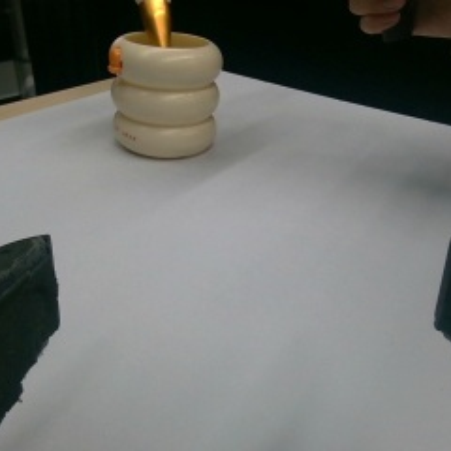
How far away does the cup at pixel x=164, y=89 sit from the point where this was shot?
35.0 cm

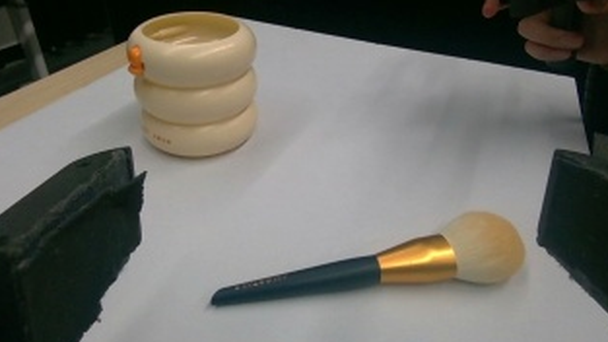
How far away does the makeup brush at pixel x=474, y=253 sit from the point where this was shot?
24.9 cm

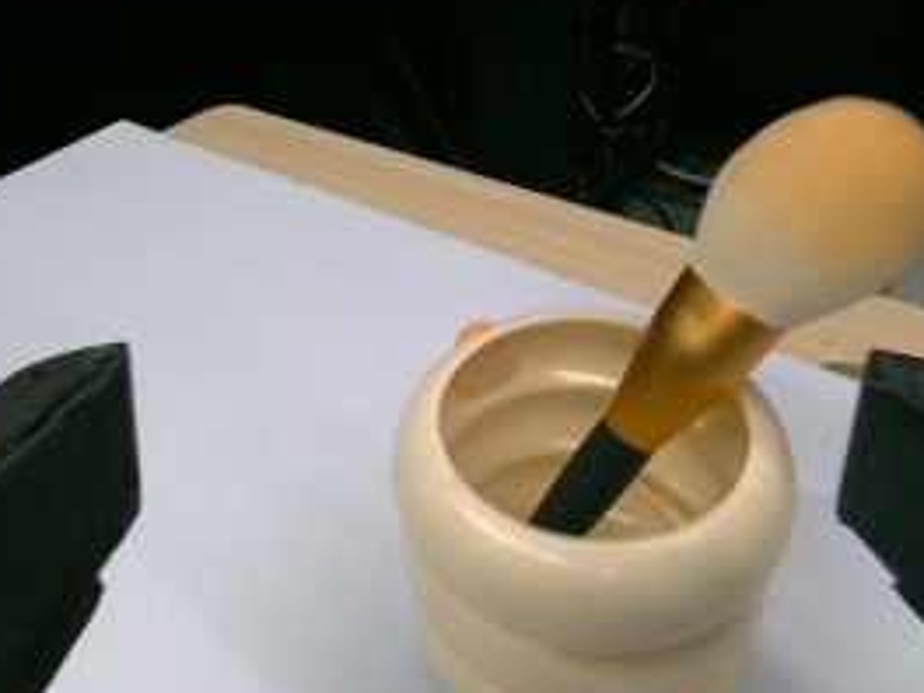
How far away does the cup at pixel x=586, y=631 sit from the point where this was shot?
16.8 cm

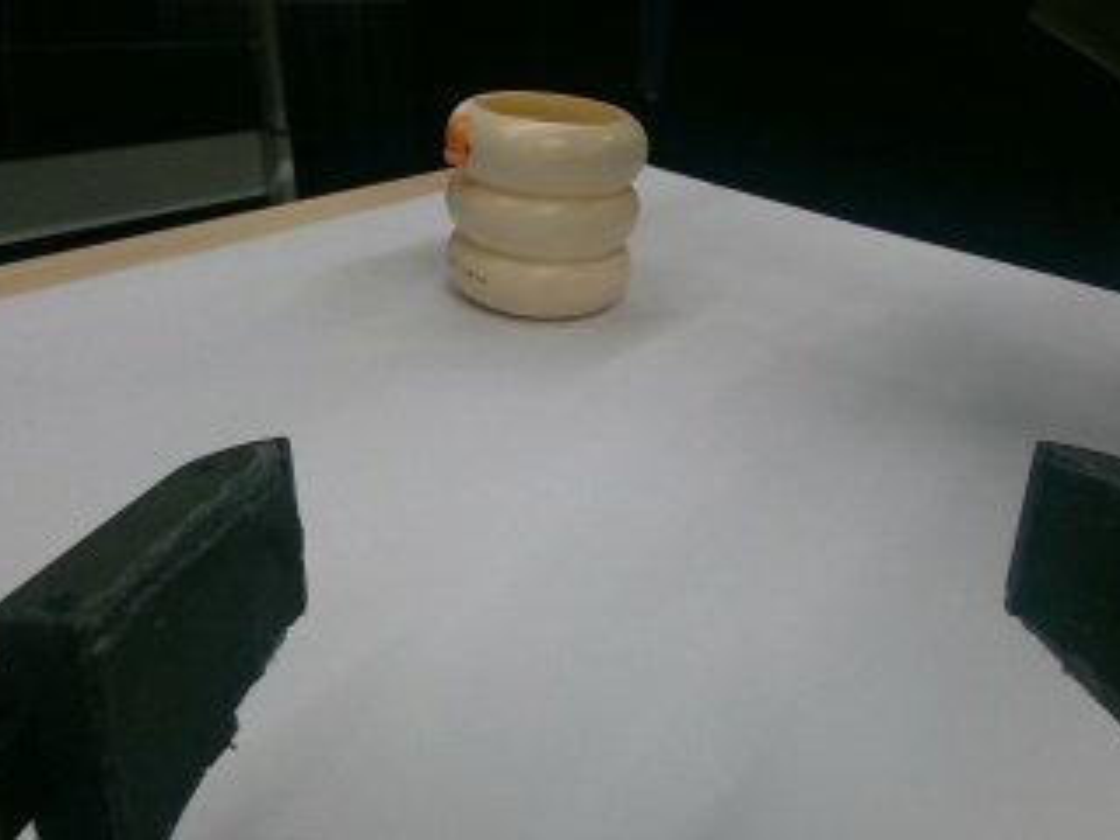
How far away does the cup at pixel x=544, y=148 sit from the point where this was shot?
35.2 cm

